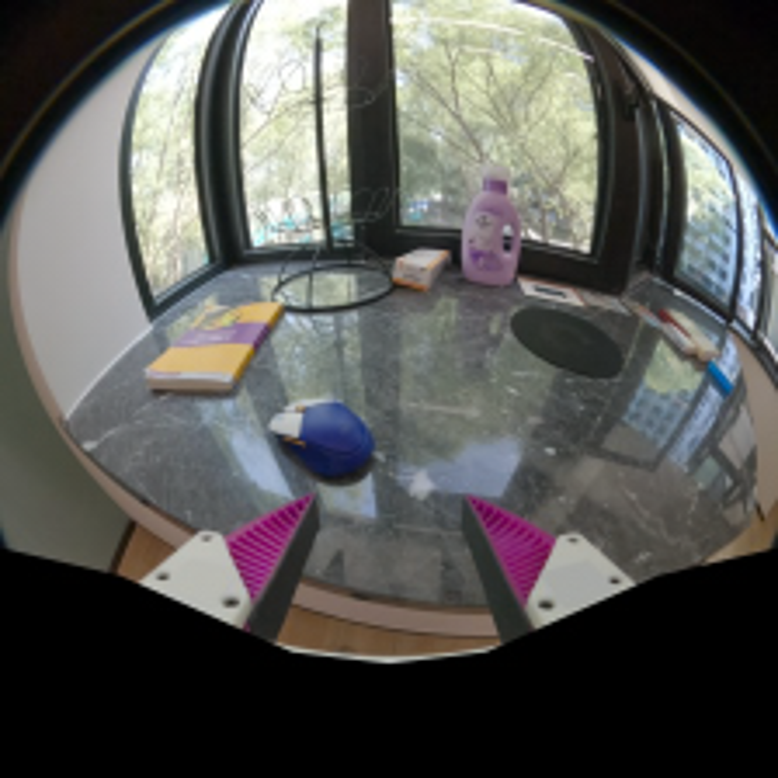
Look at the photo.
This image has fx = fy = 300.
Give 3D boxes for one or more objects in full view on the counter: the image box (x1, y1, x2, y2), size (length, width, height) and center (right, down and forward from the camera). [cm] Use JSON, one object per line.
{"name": "blue computer mouse", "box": [271, 399, 375, 479], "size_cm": [9.5, 5.5, 4.0], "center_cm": [-6.4, 4.5, 27.3]}

